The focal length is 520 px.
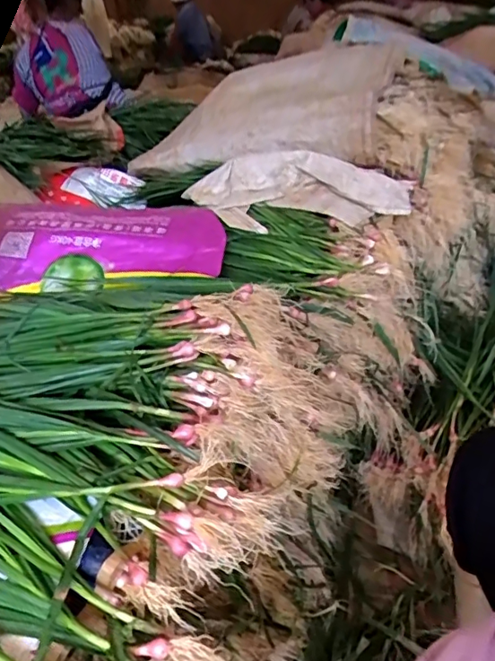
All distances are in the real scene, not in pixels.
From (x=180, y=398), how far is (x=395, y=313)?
441mm

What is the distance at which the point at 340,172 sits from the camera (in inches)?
36.60

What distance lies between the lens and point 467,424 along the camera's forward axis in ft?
2.947

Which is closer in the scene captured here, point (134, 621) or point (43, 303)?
point (134, 621)

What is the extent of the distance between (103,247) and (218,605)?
0.584 m

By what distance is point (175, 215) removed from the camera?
0.920m

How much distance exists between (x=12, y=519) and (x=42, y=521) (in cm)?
2.8

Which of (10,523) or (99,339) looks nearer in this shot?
(10,523)

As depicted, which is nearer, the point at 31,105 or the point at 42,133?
the point at 42,133

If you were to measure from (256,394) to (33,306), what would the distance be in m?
0.308

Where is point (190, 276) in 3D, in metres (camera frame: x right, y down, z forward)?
(-0.092, -0.087, 0.830)

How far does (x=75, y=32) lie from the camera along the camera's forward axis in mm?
2225

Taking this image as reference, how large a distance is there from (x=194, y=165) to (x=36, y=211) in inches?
12.63

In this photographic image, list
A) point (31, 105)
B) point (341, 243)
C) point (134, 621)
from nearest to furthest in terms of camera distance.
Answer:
point (134, 621) → point (341, 243) → point (31, 105)

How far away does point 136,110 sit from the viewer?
138.9 centimetres

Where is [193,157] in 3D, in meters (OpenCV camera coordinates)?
(-0.109, -0.347, 1.038)

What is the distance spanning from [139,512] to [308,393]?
0.266 m

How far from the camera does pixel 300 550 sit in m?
0.800

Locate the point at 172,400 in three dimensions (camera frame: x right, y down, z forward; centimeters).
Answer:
(-9.1, 8.5, 62.8)

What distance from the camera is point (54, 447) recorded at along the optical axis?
0.544 metres

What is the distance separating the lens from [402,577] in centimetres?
83.0

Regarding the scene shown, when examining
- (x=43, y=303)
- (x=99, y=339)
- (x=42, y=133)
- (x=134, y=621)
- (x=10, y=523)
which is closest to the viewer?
(x=134, y=621)

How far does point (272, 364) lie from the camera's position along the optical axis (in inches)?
23.61
